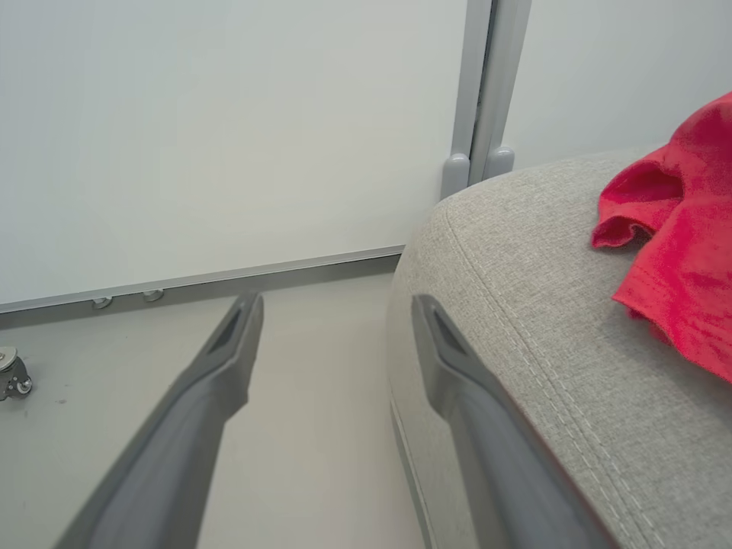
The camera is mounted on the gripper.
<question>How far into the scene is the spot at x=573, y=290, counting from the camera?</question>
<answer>About 214 mm.</answer>
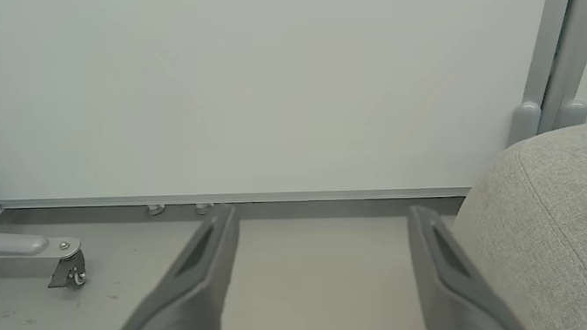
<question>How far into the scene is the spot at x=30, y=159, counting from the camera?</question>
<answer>About 767 mm.</answer>
